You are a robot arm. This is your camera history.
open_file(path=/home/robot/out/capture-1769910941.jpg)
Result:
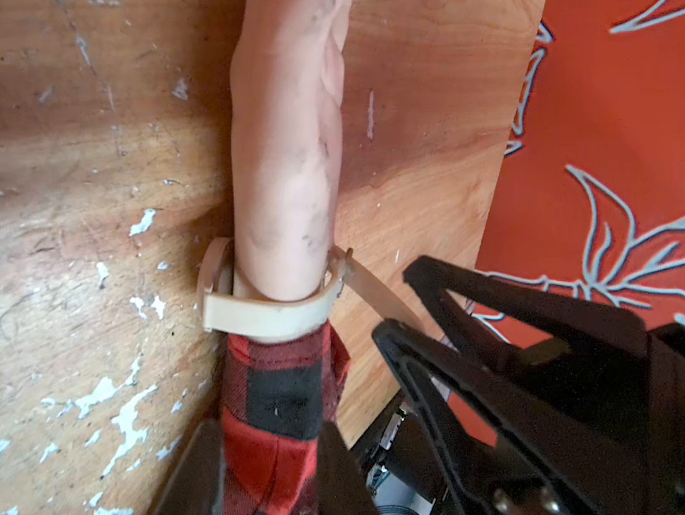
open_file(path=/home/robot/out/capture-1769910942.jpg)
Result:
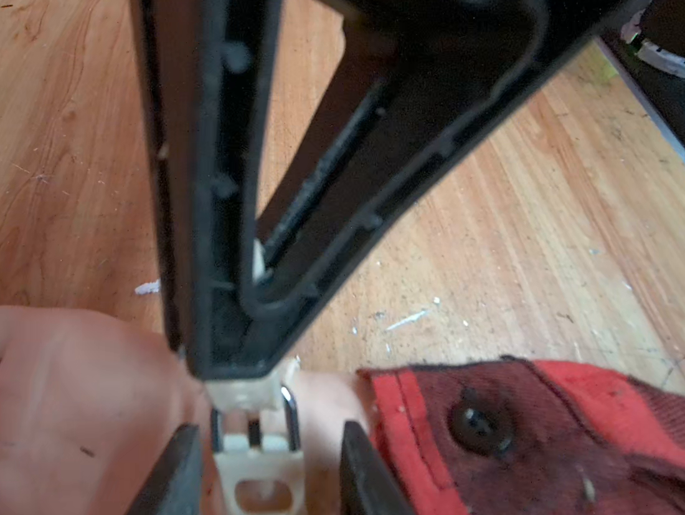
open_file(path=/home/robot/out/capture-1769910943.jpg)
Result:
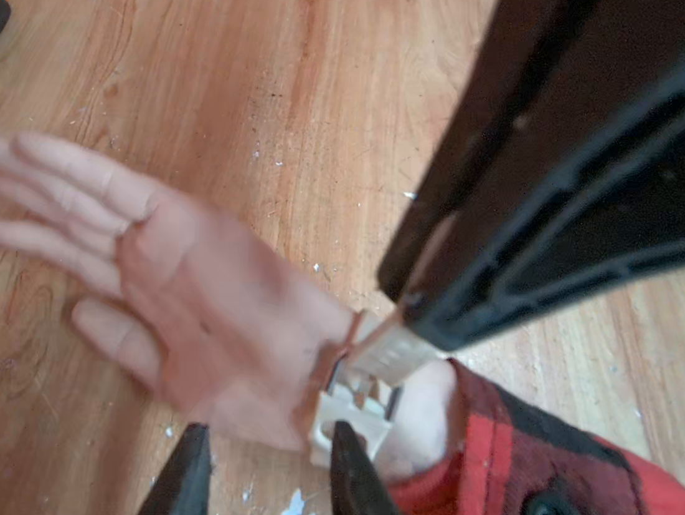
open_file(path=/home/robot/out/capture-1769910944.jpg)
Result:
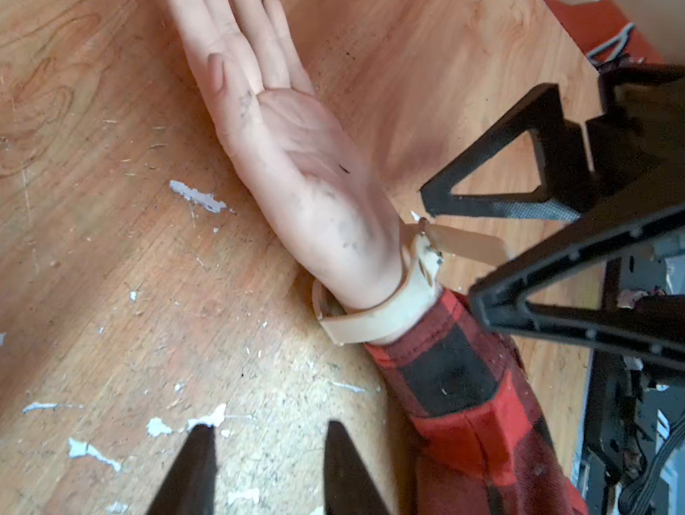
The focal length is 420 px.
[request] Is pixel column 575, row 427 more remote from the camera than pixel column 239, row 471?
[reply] yes
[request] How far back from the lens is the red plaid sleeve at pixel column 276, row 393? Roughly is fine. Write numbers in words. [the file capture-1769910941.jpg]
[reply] one hundred eighty millimetres
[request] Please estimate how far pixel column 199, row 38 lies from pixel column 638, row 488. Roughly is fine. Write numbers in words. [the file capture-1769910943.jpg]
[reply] two hundred eighty-eight millimetres
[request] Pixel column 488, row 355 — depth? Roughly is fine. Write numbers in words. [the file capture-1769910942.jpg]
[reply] two hundred four millimetres
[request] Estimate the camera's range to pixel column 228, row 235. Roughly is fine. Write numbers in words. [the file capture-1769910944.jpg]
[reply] one hundred ninety-one millimetres
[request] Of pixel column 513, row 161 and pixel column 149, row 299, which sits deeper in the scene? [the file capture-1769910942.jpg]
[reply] pixel column 513, row 161
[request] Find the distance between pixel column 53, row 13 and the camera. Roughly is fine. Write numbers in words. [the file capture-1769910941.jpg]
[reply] eighty-eight millimetres
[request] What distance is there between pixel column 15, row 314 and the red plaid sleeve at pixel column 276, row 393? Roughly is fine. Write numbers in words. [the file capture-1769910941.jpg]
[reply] one hundred four millimetres
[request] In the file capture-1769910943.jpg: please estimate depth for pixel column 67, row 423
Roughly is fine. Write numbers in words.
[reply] one hundred sixty-six millimetres
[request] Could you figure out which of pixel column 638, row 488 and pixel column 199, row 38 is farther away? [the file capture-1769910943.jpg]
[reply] pixel column 199, row 38
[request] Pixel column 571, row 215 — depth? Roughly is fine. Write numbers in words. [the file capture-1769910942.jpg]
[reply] two hundred forty-seven millimetres
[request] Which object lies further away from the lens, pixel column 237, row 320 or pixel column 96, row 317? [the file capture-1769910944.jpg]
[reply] pixel column 237, row 320
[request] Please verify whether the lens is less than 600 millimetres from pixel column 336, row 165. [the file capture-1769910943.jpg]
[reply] yes
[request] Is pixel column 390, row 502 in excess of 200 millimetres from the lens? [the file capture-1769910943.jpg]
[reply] no
